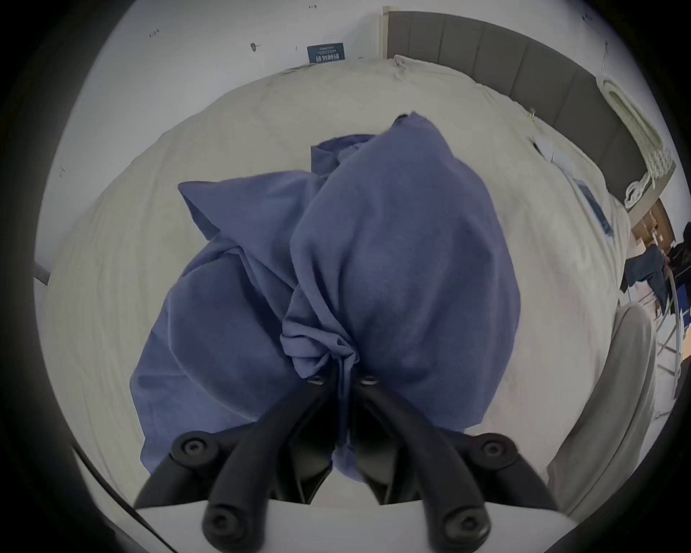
What distance is pixel x=216, y=413 from the camera at?
0.108 meters.
What distance is pixel x=256, y=297 from the camera at?
0.118 meters.
What distance is pixel x=325, y=219 from the camera at?
0.102 meters.
What distance is pixel x=255, y=341 from the camera at?
0.106 meters.
What distance is pixel x=305, y=302 from the camera at?
0.107 meters.
What distance is pixel x=338, y=295 from the camera at?
0.105 meters.
